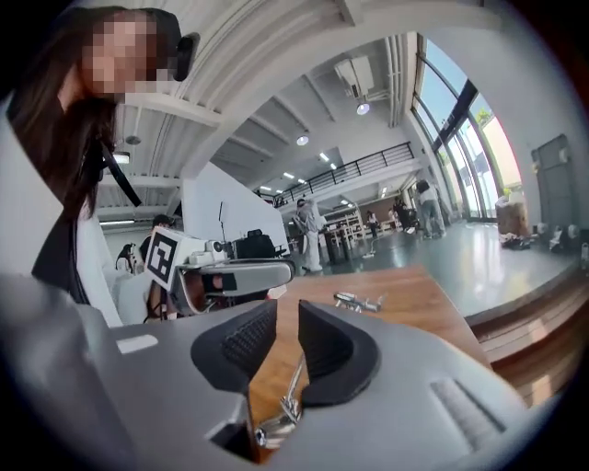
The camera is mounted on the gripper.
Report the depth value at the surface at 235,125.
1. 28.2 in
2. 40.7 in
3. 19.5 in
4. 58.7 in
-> 4
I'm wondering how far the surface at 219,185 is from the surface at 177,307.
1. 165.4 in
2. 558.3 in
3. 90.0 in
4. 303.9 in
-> 1
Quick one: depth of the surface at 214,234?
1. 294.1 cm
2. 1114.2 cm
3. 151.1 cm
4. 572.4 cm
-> 1
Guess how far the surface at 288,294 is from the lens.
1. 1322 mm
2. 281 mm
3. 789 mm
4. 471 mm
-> 3
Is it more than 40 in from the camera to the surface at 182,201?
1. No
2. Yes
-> 2
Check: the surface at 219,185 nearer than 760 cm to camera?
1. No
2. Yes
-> 2
